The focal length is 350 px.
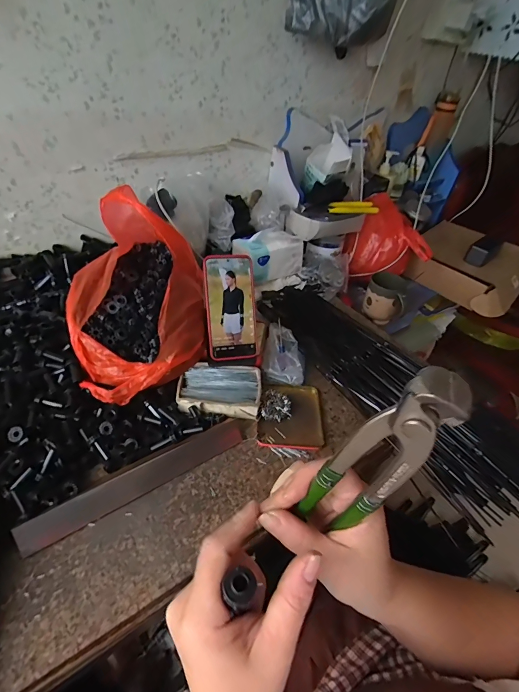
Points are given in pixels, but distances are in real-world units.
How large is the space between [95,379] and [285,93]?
2.576 feet

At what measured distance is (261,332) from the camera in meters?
0.656

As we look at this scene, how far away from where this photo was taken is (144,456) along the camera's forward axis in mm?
486

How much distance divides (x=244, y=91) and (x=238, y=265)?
18.86 inches

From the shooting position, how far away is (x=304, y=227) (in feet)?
2.750

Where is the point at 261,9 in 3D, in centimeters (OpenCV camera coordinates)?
(0.4, -67.1, 70.3)

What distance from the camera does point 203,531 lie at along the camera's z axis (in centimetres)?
42.9

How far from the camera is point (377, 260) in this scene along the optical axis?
94.7 centimetres

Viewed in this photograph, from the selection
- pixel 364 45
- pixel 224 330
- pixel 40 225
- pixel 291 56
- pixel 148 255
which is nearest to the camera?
pixel 224 330

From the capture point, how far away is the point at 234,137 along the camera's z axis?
32.16 inches

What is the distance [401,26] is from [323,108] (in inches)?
16.09

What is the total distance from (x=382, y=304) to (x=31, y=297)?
2.411ft

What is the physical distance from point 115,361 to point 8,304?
27.3 cm

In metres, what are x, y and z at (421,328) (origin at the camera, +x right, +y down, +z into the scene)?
(0.504, -0.053, 1.100)

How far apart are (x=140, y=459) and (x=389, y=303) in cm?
63.6

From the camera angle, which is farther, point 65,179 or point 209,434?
point 65,179

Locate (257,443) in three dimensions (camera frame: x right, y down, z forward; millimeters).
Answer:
(-3, 146, 525)

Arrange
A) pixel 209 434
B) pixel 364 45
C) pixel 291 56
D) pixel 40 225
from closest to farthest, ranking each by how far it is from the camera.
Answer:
pixel 209 434, pixel 40 225, pixel 291 56, pixel 364 45

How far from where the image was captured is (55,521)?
409 mm

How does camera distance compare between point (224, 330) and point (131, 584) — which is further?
point (224, 330)

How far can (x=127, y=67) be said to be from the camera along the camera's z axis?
0.630 m

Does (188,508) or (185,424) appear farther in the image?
(185,424)

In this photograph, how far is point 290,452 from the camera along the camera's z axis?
518 mm
